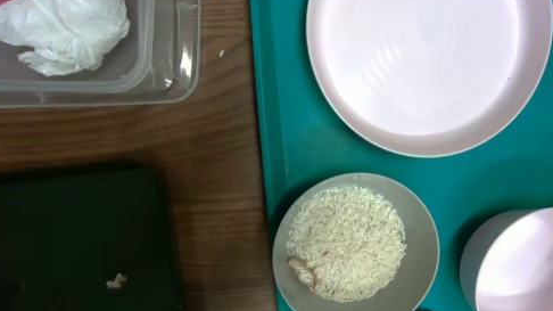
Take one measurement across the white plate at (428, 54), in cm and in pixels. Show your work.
Real size ≈ 17.5 cm
Edge pixels: (314, 71), (542, 71)
Size in pixels = 542 − 314 = 228 px
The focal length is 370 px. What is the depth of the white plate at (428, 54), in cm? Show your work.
Distance = focal length × real size ÷ size in pixels = 370 × 17.5 ÷ 228 = 28.4 cm
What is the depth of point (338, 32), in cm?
27.9
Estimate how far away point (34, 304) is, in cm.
29.1
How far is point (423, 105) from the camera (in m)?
0.294
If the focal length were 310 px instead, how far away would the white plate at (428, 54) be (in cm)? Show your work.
Distance = focal length × real size ÷ size in pixels = 310 × 17.5 ÷ 228 = 23.8 cm
